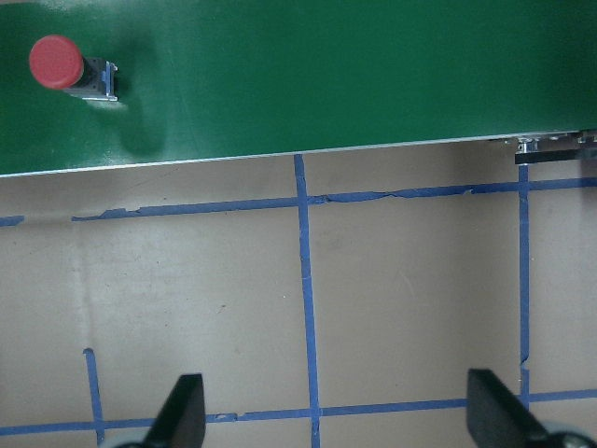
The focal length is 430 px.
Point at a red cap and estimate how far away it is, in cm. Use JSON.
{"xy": [54, 56], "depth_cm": 29.9}
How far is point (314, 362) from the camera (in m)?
0.482
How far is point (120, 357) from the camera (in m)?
0.480
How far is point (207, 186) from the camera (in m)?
0.461
